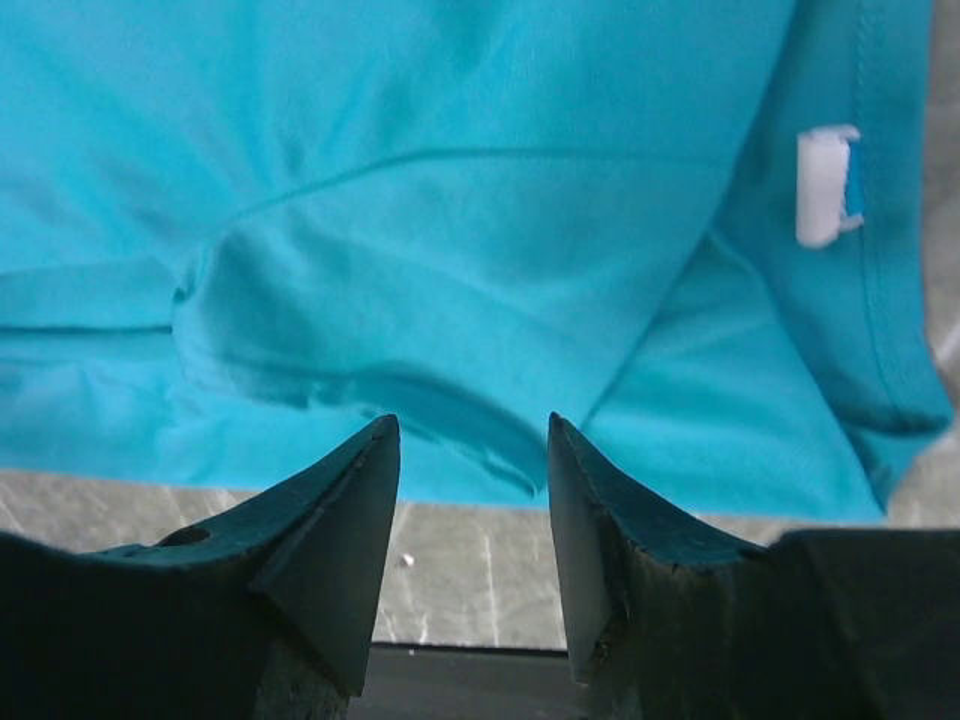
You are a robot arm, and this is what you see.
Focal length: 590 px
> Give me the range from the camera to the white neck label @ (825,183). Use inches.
5.8 in
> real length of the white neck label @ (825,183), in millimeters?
30 mm
